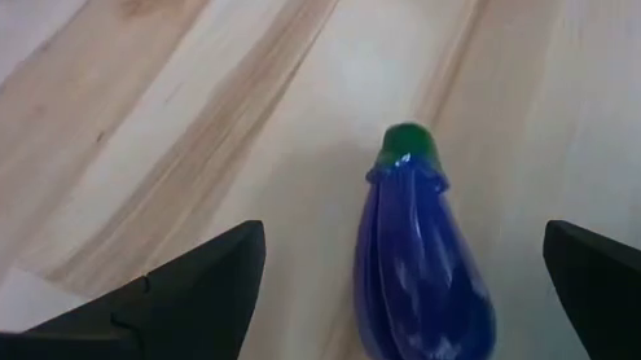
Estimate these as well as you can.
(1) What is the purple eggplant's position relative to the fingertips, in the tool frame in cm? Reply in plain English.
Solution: 0.0 cm to the right, 0.3 cm down and 0.7 cm back, gripper frame.
